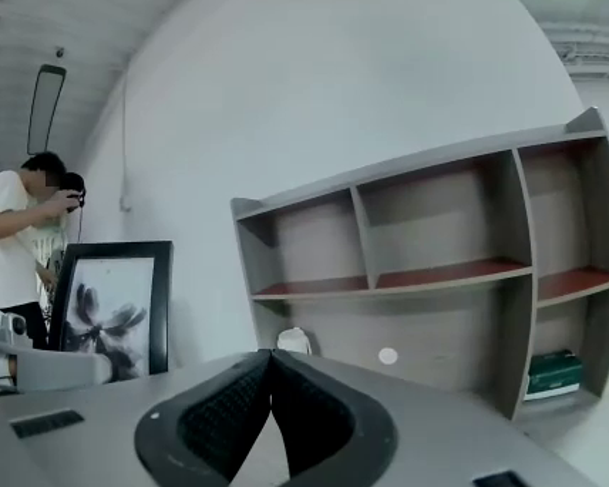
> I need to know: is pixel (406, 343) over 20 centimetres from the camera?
Yes
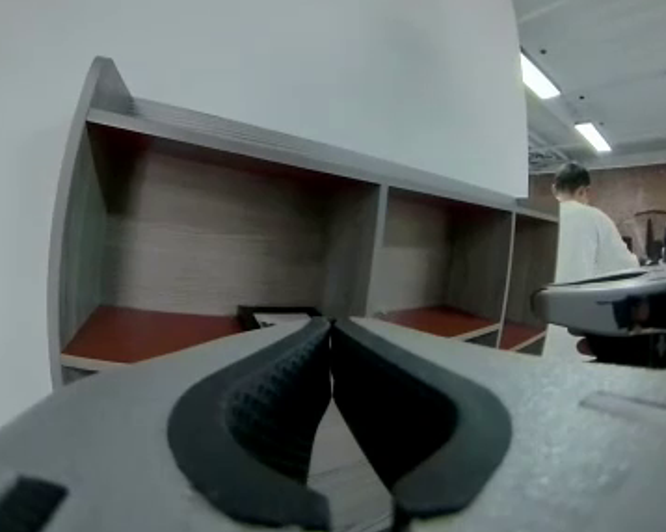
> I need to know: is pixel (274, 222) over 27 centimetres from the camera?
Yes
